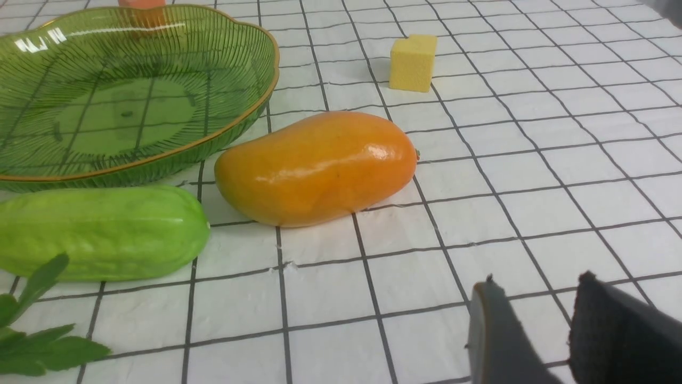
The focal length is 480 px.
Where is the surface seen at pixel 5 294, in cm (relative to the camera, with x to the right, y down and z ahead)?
(-17.5, 4.7, 24.4)

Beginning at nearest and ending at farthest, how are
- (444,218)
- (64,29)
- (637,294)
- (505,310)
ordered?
(505,310), (637,294), (444,218), (64,29)

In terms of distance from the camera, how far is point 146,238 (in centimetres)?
24.3

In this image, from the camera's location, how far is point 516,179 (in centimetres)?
33.3

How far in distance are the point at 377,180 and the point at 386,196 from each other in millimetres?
19

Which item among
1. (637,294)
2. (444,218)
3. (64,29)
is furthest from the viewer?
(64,29)

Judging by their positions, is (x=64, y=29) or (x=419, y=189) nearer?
(x=419, y=189)

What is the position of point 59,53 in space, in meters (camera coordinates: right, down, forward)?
(-0.252, -0.127, 0.419)

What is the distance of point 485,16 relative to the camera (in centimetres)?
54.2

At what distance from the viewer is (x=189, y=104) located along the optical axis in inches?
15.90

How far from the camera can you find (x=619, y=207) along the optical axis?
0.311 meters

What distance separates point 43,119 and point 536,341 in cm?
39.0

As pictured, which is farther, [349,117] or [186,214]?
[349,117]

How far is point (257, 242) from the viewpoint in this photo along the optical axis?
0.288 metres

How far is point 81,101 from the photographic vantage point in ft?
1.328

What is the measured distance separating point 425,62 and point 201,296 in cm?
26.1

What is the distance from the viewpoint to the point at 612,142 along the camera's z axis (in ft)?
1.195

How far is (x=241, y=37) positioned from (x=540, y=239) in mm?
307

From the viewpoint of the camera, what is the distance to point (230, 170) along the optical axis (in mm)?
274

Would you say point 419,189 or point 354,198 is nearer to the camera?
point 354,198

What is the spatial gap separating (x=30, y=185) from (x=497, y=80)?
36.7 centimetres

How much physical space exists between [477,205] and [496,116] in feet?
0.368

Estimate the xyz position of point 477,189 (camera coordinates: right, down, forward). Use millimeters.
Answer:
(84, -8, 325)
